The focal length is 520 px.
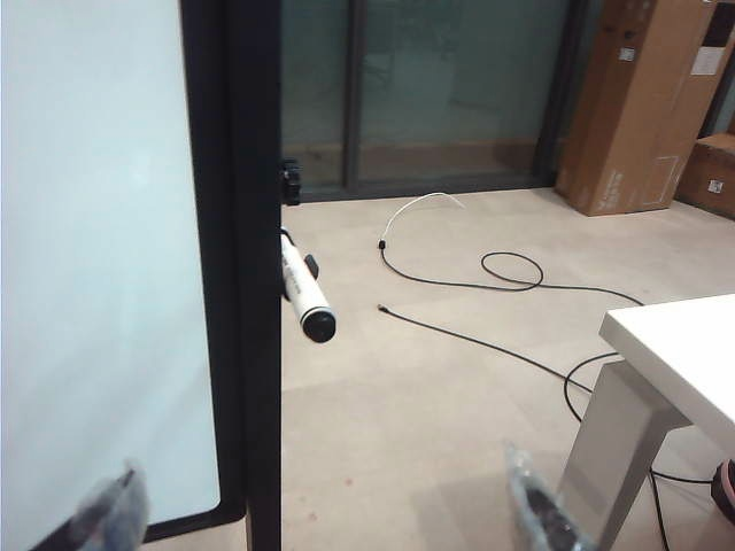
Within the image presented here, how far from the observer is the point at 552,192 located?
9.317ft

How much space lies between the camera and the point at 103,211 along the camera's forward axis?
22.5 centimetres

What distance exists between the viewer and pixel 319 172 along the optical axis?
2.406 metres

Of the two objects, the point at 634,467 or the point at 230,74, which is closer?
the point at 230,74

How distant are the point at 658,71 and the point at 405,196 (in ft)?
4.007

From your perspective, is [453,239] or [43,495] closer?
[43,495]

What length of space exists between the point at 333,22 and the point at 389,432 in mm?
1632

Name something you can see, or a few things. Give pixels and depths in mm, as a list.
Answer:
- floor [436,379]: 1449 mm
- small black knob [291,181]: 242 mm
- white worktop [683,350]: 395 mm
- whiteboard [98,241]: 230 mm
- tall cardboard box [637,103]: 2315 mm
- pen [301,289]: 245 mm

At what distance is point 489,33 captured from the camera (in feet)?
7.634

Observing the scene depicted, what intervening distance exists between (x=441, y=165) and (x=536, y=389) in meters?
1.433

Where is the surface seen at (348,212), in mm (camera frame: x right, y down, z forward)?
(-117, -279, 2385)

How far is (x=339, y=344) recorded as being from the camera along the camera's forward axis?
155.0 cm

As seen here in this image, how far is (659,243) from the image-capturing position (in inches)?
92.58

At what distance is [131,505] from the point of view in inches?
3.55

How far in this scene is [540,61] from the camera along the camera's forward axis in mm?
2467

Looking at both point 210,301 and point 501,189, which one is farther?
point 501,189

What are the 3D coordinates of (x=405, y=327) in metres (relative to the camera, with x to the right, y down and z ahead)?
(0.101, 0.171, 1.652)

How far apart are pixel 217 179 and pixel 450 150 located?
2.444 metres
